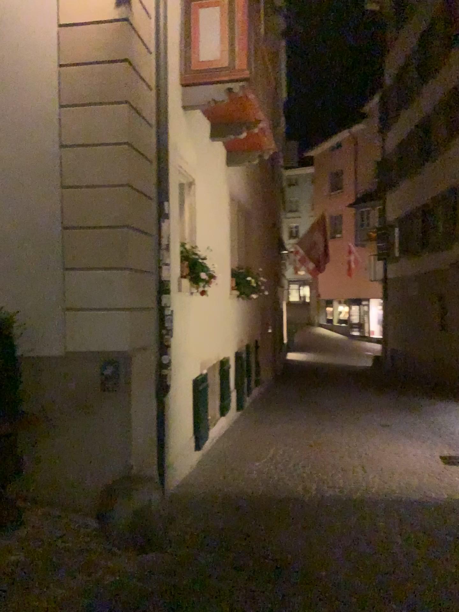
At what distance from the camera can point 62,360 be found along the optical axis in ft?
13.0

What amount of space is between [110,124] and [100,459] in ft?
8.50

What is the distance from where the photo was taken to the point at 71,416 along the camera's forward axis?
12.9 feet

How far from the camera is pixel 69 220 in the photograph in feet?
13.0

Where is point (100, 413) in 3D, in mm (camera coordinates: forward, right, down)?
(3908, -980, 874)

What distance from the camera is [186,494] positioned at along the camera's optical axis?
186 inches

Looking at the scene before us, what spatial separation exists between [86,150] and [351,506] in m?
3.68

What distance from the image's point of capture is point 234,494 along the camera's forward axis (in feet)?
15.5

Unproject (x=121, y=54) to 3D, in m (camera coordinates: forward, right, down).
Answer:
(3.98, -0.83, -1.90)

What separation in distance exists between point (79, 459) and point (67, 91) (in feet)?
9.32

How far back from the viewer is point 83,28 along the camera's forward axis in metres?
3.93

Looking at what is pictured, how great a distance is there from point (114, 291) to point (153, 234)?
0.62m

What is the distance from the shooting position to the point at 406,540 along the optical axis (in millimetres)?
3768

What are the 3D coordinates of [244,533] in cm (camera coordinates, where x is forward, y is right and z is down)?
(388, 12, 178)

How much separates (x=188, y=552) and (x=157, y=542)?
30cm

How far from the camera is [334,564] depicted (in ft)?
11.1

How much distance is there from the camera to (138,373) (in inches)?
162

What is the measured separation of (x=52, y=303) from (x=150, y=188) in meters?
1.24
